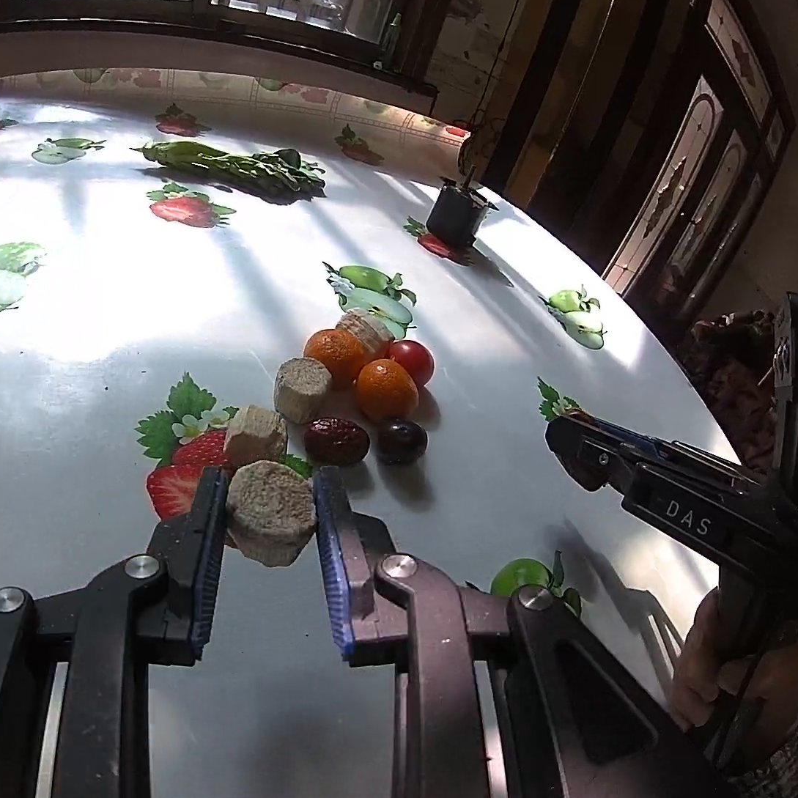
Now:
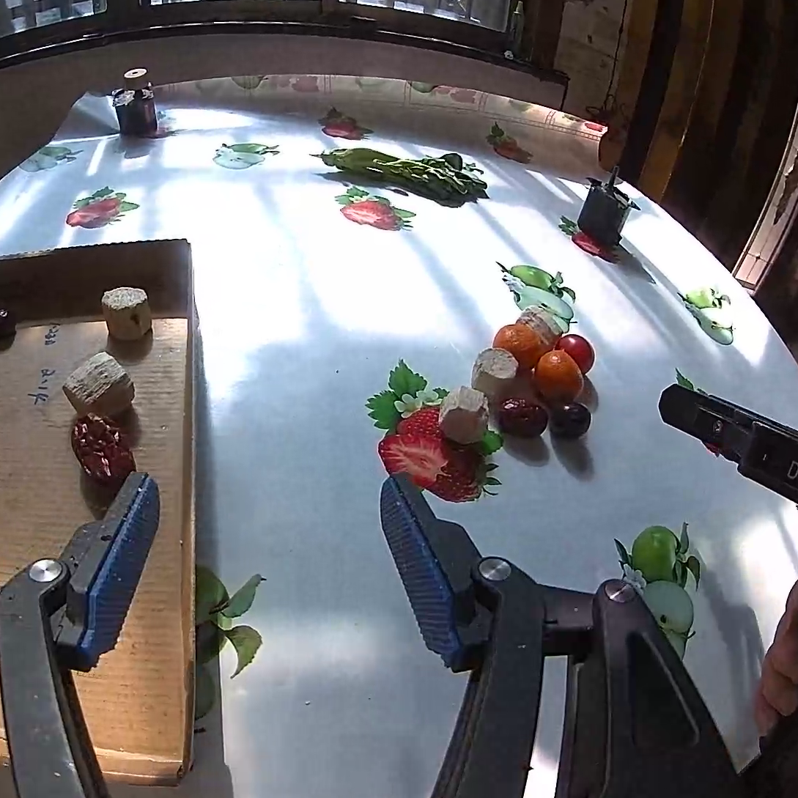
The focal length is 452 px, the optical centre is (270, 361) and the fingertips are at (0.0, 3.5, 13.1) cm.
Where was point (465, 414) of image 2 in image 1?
[252, 440]
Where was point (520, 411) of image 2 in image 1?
[332, 433]
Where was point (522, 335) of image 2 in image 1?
[339, 341]
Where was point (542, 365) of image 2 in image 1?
[363, 377]
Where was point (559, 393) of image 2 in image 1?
[385, 410]
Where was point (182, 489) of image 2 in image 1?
out of view
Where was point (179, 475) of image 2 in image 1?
out of view
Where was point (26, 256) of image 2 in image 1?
out of view
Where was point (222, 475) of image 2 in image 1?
out of view
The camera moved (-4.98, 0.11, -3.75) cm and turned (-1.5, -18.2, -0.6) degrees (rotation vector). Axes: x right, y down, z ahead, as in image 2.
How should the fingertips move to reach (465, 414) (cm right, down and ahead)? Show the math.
Match in image 1: (252, 440)
Lens distortion: too large to triangulate
Depth by eye ≈ 21.7 cm
Right of the camera ≈ 10.1 cm
Down from the camera ≈ 2.7 cm
From the fingertips = (right, down, depth) - fingertips = (10.1, 2.7, 21.7) - (0.0, 3.5, 13.1) = (10.1, -0.8, 8.6) cm
Would the fingertips close on that exact spot? no
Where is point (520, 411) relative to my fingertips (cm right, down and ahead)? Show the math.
Match in image 1: (332, 433)
Lens distortion: too large to triangulate
Depth by eye ≈ 22.4 cm
Right of the camera ≈ 14.0 cm
Down from the camera ≈ 2.8 cm
From the fingertips = (right, down, depth) - fingertips = (14.0, 2.8, 22.4) - (0.0, 3.5, 13.1) = (14.0, -0.7, 9.3) cm
Would the fingertips close on that exact spot? no
